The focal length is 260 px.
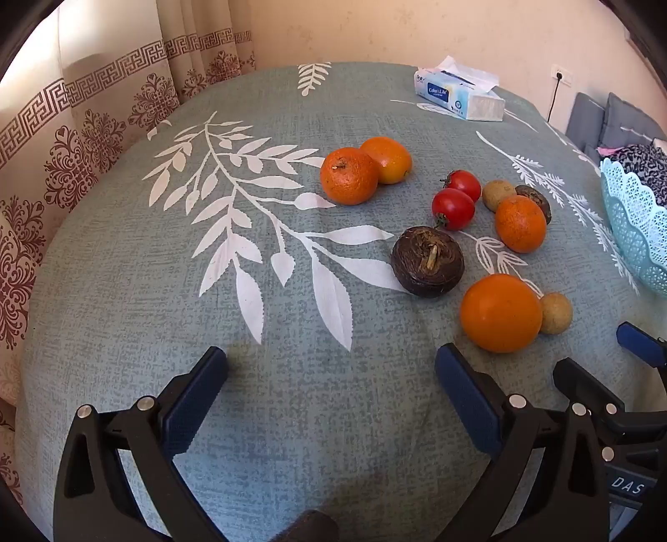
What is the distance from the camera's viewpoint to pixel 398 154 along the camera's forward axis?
166 millimetres

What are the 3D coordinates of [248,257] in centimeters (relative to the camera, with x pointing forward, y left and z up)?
(14.7, 4.9, 1.1)

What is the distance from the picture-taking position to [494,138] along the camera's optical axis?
0.24 m

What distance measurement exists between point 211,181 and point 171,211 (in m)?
0.04

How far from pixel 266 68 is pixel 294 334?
1.14 meters

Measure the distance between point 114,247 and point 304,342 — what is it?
0.580 feet

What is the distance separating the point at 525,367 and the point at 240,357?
14.5 cm

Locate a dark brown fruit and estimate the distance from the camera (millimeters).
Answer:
(428, 261), 116 millimeters

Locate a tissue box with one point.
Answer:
(458, 94)

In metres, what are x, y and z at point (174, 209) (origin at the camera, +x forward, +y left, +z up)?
(0.178, 0.127, 0.054)

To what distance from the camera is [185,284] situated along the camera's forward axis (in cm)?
13.6

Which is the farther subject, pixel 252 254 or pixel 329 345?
pixel 252 254

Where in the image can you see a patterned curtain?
(84, 124)

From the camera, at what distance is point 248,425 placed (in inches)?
3.62

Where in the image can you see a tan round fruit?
(555,313)

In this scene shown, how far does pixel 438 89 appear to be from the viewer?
27.8 centimetres

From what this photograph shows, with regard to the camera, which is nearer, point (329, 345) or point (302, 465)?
point (302, 465)

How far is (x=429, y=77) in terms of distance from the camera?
0.930 ft

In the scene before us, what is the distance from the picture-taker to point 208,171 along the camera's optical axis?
20.6 cm

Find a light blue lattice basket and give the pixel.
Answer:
(638, 225)

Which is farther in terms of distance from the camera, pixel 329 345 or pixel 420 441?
pixel 329 345

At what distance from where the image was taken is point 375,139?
6.77 inches
